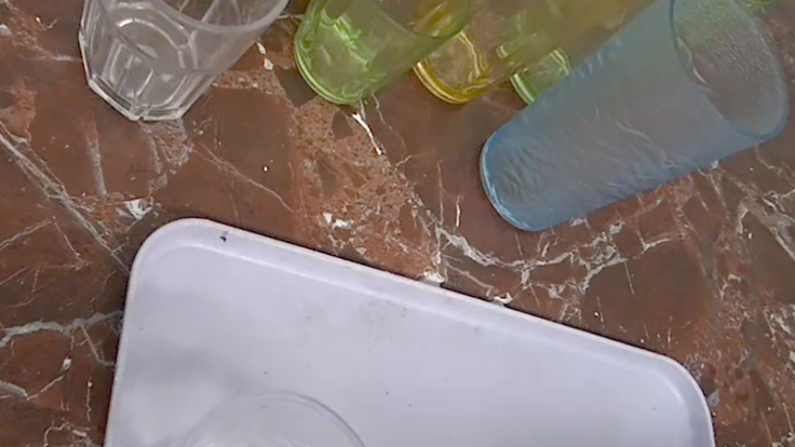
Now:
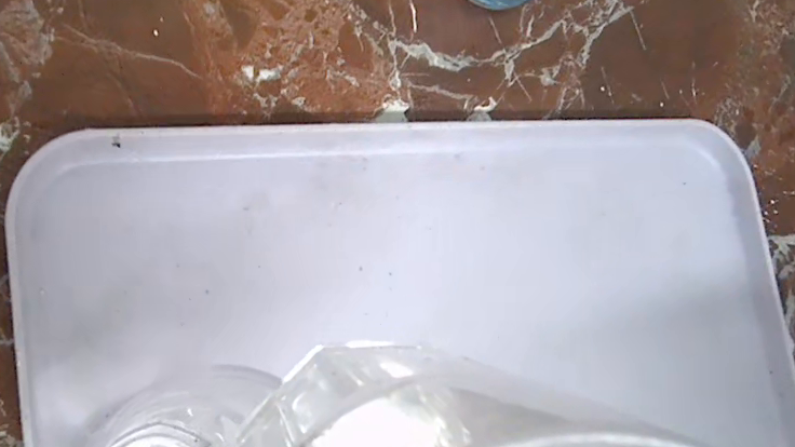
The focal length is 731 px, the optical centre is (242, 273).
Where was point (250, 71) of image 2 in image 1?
[328, 217]
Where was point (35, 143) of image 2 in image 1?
[162, 219]
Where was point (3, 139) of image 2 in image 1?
[139, 210]
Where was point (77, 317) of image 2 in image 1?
[163, 360]
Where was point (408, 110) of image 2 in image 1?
[443, 283]
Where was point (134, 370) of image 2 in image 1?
[197, 416]
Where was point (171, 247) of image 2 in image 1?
[245, 329]
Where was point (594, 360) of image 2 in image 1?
out of view
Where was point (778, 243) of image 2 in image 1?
out of view
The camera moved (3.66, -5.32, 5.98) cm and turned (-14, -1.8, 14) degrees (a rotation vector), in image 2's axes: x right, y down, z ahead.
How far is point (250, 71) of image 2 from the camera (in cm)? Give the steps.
Match in image 1: (328, 217)
Lens distortion: small, but non-square pixels can throw off triangulation
Estimated depth ≈ 31.9 cm
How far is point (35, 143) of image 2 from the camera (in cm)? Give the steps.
Match in image 1: (162, 219)
Lens distortion: small
Corrected for the turn = (162, 219) rotated by (14, 1.8, -14) degrees = (148, 54)
Shift in x = 148 − 35 = 113 px
Pixels from centre = 148 − 242 = -94 px
Depth = (focal length × move right − pixels from centre × move ahead) / shift = (731 × 3.66 − (-94) × 5.98) / 113 = (2675.46 − (-562.12)) / 113 = 3237.58 / 113 = 28.7 cm
